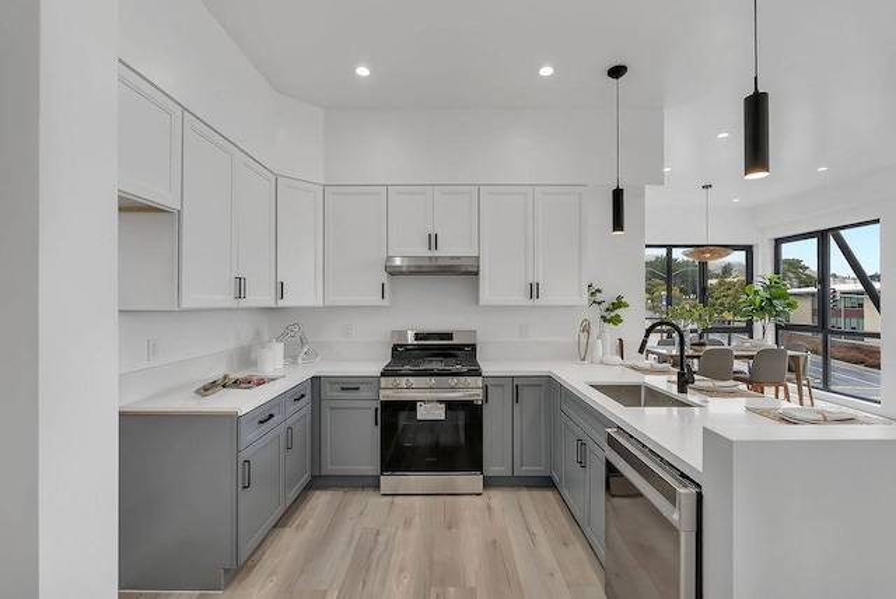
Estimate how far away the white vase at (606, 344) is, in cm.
369.1
